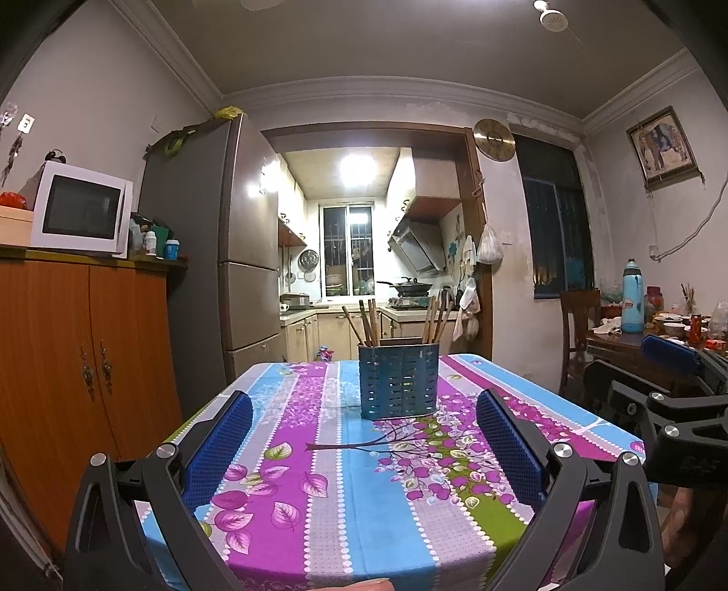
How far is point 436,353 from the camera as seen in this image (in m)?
0.49

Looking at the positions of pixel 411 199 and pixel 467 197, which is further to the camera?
pixel 411 199

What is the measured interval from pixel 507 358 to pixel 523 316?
30.6 centimetres

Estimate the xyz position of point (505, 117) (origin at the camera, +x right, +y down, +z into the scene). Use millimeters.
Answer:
(1127, -1510, 1612)

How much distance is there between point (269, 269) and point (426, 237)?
1.65 meters

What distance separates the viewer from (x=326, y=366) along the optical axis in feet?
2.86

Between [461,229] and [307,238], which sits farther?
[307,238]

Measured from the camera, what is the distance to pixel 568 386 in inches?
62.95

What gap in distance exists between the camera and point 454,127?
160.7 centimetres

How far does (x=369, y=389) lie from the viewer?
489 mm

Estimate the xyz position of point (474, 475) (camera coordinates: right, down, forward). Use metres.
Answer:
(0.143, 0.212, 0.291)

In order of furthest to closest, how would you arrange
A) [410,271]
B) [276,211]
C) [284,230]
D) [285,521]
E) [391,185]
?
[410,271] → [391,185] → [284,230] → [276,211] → [285,521]

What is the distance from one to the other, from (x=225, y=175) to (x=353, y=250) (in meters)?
3.04

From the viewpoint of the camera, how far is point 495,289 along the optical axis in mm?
1665

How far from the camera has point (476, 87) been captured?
59.86 inches

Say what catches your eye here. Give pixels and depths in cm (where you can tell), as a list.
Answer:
- chair [577, 326]: 165.6 cm
- floral striped cloth [326, 459]: 35.9 cm
- orange wooden cabinet [76, 364]
- grey fridge [228, 254]: 97.8 cm
- blue perforated utensil holder [399, 381]: 48.2 cm
- white microwave [82, 212]

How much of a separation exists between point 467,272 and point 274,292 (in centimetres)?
124.1

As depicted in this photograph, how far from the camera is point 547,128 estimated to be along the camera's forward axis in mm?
1626
